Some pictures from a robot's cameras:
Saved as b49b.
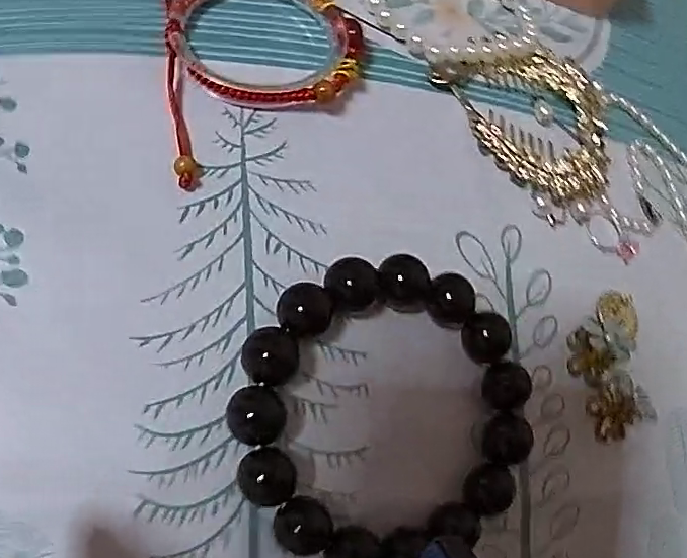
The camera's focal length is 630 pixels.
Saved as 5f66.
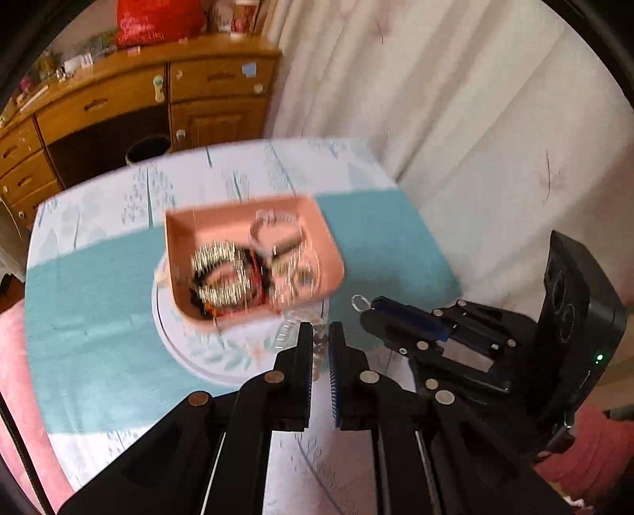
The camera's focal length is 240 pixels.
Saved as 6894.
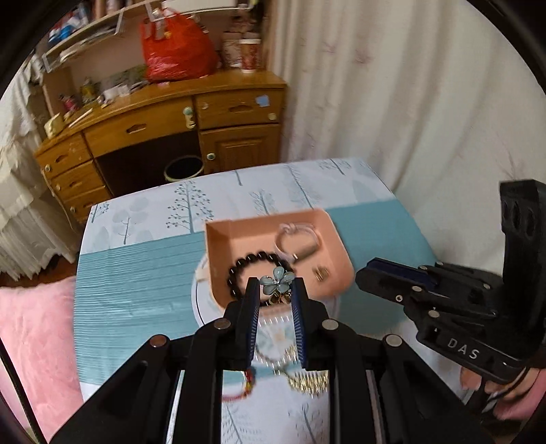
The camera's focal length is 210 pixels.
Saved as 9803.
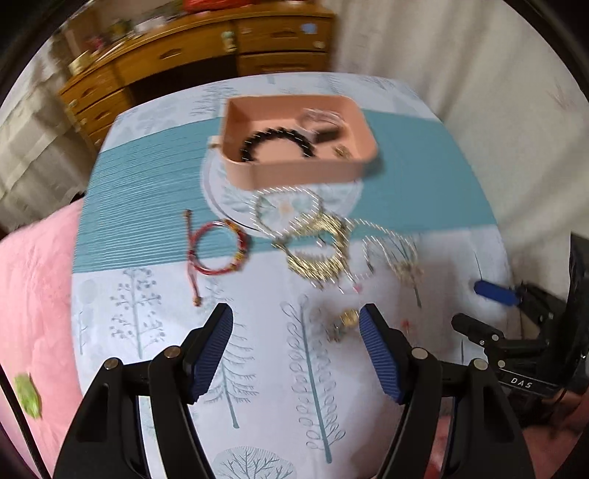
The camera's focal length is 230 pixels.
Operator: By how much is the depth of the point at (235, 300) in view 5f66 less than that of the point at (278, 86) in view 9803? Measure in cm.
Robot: 10.4 cm
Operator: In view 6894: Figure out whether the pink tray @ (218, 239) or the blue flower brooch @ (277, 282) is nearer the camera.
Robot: the blue flower brooch
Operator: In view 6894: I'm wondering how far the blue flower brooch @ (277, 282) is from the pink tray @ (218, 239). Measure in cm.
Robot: 18.9 cm
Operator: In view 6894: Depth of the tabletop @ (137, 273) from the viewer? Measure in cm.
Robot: 26.9 cm
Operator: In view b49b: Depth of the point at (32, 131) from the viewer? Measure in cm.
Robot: 16.4 cm
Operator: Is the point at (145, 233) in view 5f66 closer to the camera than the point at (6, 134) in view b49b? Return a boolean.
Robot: false
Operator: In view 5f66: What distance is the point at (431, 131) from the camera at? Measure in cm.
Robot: 35.4 cm
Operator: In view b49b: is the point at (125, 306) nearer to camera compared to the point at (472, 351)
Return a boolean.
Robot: true
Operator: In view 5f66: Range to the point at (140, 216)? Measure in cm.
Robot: 25.6 cm
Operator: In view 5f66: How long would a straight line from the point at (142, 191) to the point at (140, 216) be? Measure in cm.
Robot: 4.6 cm
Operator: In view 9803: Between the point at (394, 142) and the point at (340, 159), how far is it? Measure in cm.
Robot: 14.8 cm
